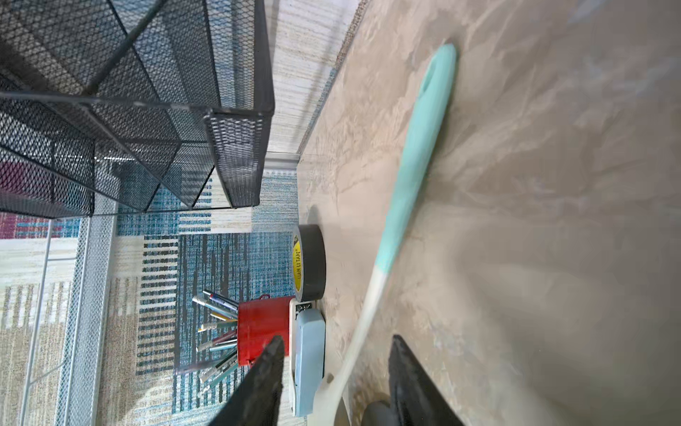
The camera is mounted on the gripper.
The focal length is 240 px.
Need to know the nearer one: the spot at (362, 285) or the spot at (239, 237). spot at (362, 285)
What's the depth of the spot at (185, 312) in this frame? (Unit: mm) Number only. 490
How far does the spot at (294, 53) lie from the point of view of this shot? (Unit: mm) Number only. 293
